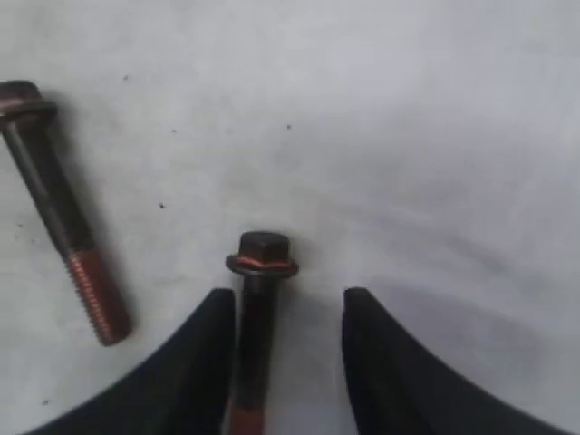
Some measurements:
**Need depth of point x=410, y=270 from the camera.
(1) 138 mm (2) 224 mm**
1

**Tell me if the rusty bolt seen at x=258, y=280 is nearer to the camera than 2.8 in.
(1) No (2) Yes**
1

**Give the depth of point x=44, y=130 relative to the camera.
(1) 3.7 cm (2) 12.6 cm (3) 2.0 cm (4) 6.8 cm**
2

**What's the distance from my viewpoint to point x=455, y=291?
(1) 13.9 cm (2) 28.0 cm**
1

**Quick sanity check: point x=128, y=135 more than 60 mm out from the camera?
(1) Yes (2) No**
1

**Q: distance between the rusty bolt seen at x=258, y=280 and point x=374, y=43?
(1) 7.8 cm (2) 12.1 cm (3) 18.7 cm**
1

